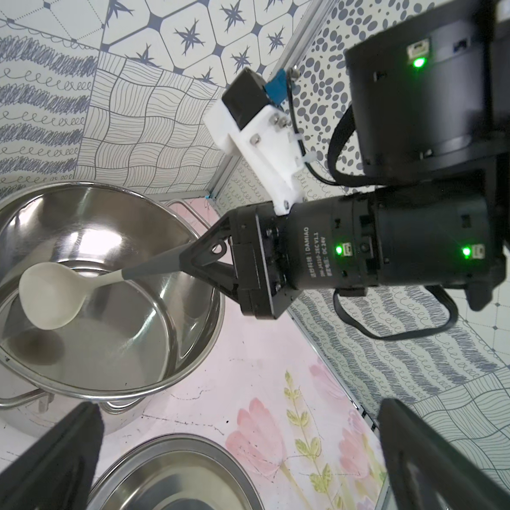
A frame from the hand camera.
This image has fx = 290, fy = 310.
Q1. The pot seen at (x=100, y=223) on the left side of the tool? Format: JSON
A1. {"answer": true}

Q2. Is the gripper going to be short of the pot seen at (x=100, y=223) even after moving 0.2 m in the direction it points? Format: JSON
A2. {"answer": true}

